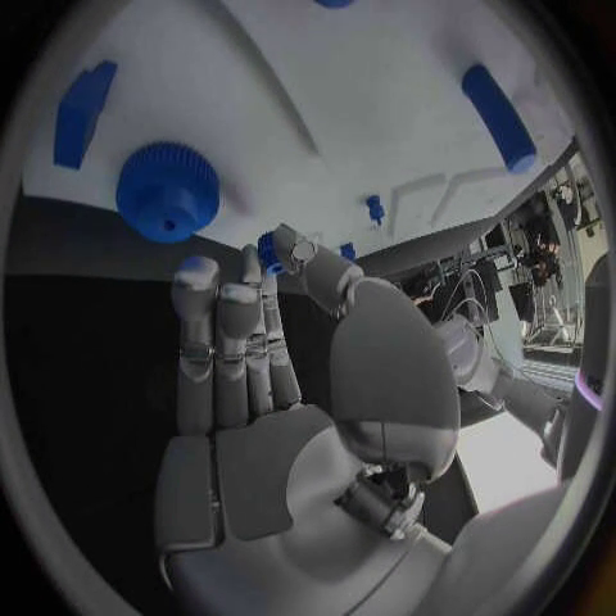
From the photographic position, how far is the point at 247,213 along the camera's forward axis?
126 millimetres

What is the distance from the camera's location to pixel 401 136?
0.072 m

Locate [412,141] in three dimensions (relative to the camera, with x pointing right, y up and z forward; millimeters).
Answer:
(69, 84, 76)

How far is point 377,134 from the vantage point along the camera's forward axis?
0.071m

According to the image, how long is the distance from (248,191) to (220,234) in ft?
0.175

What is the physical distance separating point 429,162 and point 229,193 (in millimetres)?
149

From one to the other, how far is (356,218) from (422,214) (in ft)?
0.286

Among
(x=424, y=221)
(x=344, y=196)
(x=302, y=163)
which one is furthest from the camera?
(x=424, y=221)

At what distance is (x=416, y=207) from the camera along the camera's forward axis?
0.148 metres

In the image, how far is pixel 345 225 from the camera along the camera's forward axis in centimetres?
18.1

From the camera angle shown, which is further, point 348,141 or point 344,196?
point 344,196

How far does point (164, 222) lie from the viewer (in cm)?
7.2

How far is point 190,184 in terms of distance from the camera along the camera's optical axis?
0.213 ft

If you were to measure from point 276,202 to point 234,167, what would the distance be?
4.4cm

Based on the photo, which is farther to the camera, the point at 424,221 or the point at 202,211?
the point at 424,221

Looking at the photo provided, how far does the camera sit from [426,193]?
0.123m

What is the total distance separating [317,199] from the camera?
0.130m

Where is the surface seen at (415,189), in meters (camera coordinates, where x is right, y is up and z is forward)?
(0.100, 0.085, 0.121)

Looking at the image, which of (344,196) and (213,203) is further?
(344,196)

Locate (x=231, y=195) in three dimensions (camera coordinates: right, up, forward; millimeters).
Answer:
(-48, 61, 102)

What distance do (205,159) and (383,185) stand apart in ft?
0.429

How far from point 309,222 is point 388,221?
0.339 feet

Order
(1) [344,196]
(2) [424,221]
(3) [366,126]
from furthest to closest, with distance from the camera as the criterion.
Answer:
(2) [424,221], (1) [344,196], (3) [366,126]
